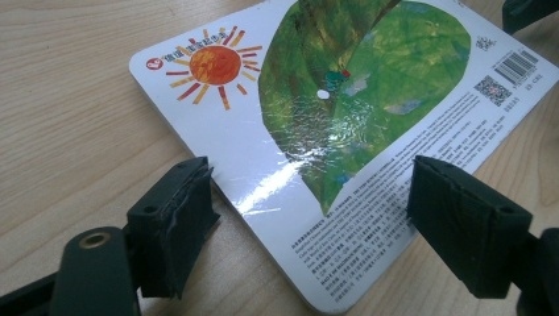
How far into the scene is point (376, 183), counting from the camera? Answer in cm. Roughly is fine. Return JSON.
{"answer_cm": 10}
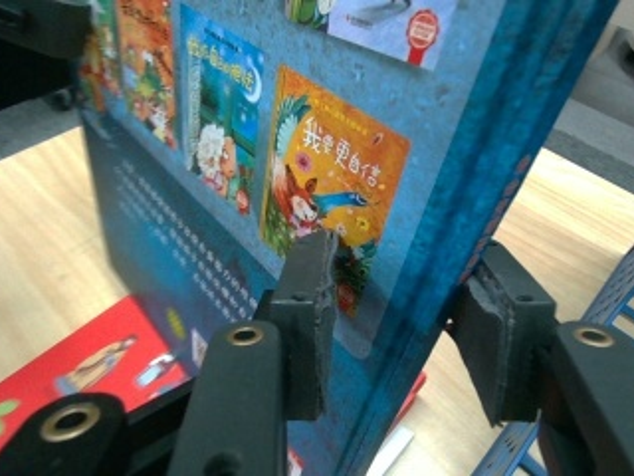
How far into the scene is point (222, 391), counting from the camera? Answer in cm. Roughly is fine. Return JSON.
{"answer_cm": 6}
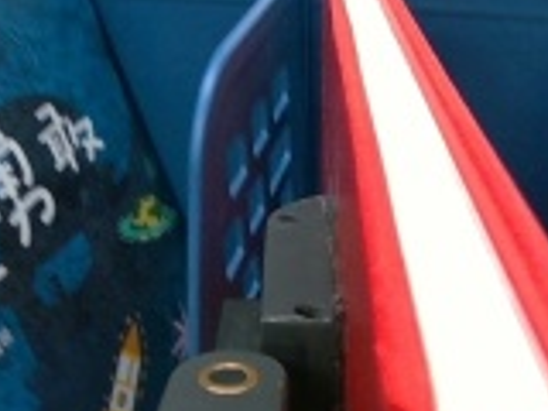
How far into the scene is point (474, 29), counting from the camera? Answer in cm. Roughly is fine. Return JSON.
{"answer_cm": 20}
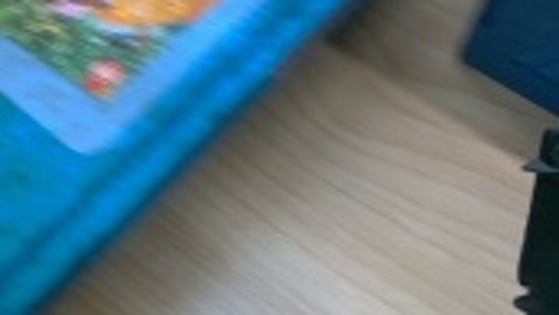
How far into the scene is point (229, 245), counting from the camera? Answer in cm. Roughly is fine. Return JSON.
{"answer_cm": 17}
